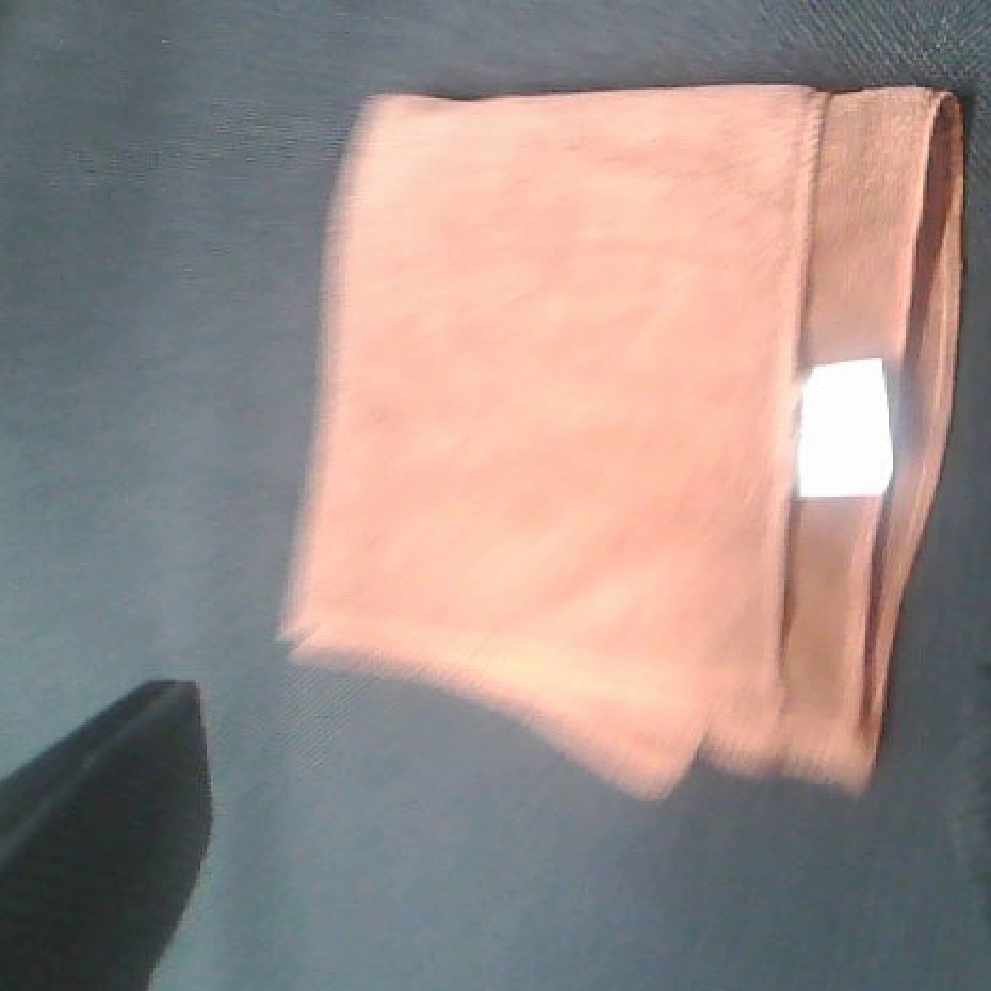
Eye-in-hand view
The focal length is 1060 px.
Is the breadth of the towel near x=593, y=288 smaller than 7 cm? Return a boolean. Answer: false
What's the z-distance of the towel near x=593, y=288 from the camera? Answer: ~27.4 cm
